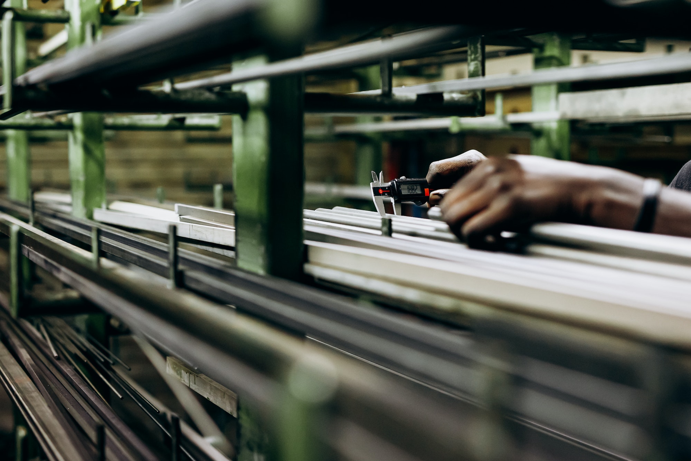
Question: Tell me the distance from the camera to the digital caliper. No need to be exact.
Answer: approx. 1.4 m

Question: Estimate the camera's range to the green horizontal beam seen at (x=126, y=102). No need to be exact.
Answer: approx. 1.3 m

